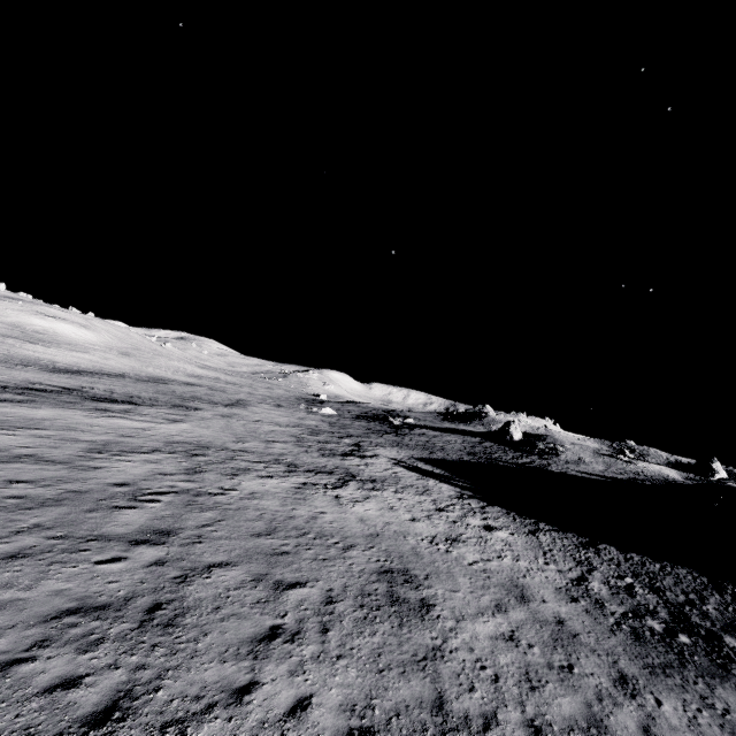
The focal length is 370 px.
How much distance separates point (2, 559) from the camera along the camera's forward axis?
29.7 ft

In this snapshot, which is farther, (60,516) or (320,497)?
(320,497)

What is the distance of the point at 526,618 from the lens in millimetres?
12555

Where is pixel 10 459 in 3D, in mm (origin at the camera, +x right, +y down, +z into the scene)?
(-14585, 3734, 15031)

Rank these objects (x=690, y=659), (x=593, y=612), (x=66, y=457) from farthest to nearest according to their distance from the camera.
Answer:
(x=66, y=457), (x=593, y=612), (x=690, y=659)

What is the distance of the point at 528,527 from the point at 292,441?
837 inches

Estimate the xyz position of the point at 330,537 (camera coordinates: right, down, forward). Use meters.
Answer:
(-1.54, 7.00, 15.20)

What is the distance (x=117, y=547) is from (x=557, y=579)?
17.4 m

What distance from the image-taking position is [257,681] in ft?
24.2

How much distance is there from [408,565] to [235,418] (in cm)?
3082

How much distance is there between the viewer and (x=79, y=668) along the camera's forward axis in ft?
22.0

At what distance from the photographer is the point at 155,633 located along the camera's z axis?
26.1 feet

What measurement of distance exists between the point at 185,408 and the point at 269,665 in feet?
115

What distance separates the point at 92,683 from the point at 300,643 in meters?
4.08

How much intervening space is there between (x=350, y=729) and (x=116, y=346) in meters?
89.5

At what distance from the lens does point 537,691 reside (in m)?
9.09

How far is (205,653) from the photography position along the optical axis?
25.4 ft

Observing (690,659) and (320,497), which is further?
(320,497)

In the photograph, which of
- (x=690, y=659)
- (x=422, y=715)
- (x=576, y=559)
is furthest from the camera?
(x=576, y=559)

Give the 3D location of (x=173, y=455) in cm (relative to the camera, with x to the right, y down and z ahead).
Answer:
(-1112, 502, 2098)

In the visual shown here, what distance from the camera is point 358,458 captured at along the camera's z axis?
114 feet

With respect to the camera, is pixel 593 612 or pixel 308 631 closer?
pixel 308 631

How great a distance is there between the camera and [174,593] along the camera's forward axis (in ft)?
30.7
